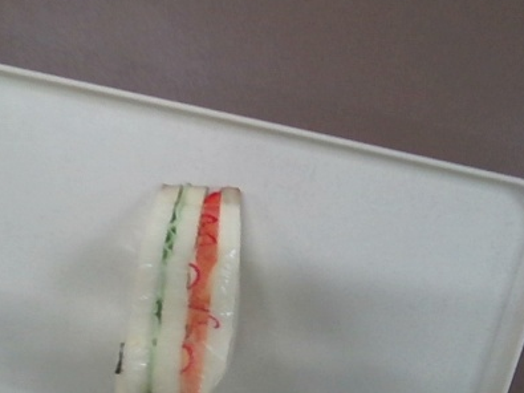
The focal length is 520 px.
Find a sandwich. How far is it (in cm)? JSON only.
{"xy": [181, 312], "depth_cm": 23.1}
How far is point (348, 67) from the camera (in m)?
0.291
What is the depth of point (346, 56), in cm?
29.0
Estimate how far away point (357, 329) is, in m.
0.317
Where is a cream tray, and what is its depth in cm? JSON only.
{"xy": [20, 221], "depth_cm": 30.3}
